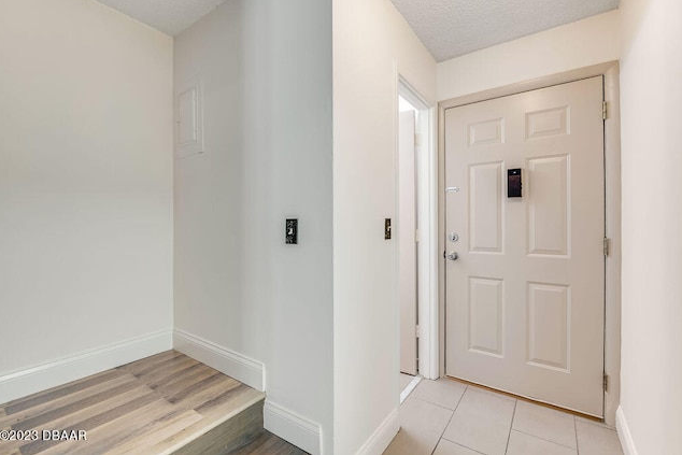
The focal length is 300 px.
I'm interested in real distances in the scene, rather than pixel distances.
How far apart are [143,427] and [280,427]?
600 millimetres

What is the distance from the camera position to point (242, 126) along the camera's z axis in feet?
5.52

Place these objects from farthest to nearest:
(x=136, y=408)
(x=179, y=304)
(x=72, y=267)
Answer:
1. (x=179, y=304)
2. (x=72, y=267)
3. (x=136, y=408)

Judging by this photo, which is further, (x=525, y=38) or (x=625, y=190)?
(x=525, y=38)

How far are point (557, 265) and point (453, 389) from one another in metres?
1.12

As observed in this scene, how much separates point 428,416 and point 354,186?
1.51 meters

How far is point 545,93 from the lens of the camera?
1973 mm

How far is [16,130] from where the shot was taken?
1548 mm

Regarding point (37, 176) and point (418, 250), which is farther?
point (418, 250)

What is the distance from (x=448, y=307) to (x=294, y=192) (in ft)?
5.16

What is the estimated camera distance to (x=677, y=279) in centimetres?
102

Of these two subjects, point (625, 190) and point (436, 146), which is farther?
point (436, 146)

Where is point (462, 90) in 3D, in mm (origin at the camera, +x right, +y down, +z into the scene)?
(879, -993, 2193)

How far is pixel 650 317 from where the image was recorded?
4.16 feet

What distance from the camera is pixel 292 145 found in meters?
1.44

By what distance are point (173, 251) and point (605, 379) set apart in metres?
2.89

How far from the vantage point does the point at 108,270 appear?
6.17 feet

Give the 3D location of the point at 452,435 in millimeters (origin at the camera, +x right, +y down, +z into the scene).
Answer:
(625, 1165, 1703)

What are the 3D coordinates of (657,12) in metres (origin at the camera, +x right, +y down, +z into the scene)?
(1.23, -0.83, 1.17)

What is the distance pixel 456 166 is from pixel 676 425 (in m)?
1.70

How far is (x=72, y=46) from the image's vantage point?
173cm

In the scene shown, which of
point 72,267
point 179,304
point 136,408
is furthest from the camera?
point 179,304

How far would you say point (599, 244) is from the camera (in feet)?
5.97
